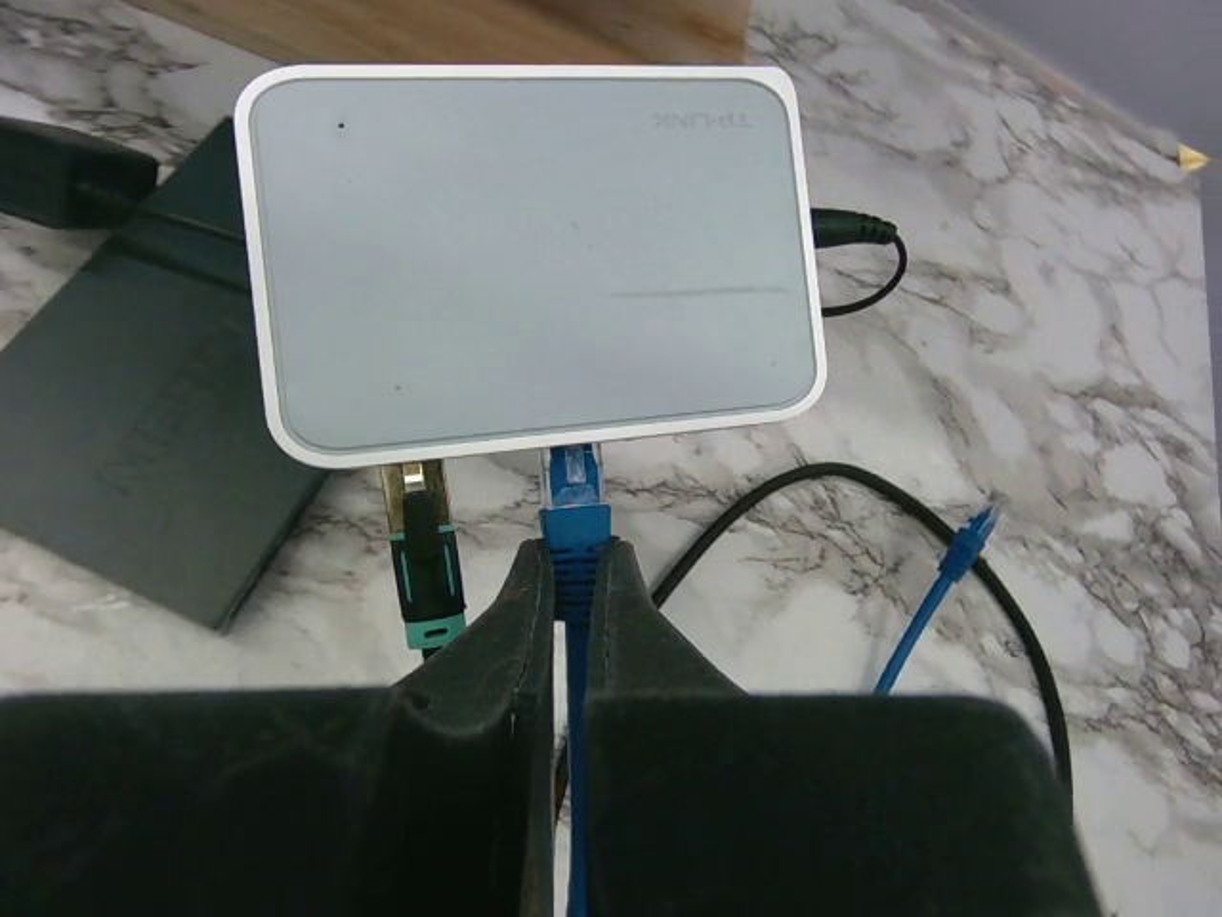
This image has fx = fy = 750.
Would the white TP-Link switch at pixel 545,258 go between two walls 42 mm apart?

No

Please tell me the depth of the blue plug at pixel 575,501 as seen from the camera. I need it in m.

It's 0.143 m away.

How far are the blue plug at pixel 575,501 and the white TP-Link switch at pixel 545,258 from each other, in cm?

Straight line: 4.5 cm.

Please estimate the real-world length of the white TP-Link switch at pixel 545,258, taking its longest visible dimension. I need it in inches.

Estimated 4.1 in.

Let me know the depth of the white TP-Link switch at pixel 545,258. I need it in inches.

I'd say 5.4 in.

